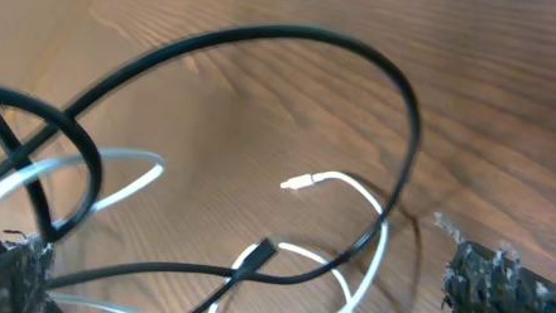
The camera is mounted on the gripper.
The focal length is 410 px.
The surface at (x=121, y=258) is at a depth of 15.3 inches.
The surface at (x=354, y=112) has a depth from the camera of 11.7 inches.
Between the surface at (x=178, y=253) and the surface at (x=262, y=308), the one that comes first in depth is the surface at (x=262, y=308).
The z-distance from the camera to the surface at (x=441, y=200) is 9.4 inches.
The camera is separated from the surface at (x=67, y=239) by 18.1 inches.
